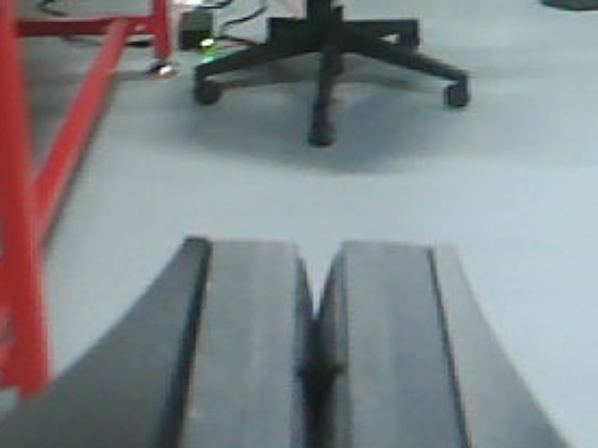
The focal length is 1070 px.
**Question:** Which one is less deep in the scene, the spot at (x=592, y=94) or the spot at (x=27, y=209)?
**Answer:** The spot at (x=27, y=209).

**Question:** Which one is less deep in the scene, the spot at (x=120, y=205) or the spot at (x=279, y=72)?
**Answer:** The spot at (x=120, y=205).

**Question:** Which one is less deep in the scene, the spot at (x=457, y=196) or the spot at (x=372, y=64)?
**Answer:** The spot at (x=457, y=196).

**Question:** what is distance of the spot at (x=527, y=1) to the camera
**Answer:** ~10.0 ft.

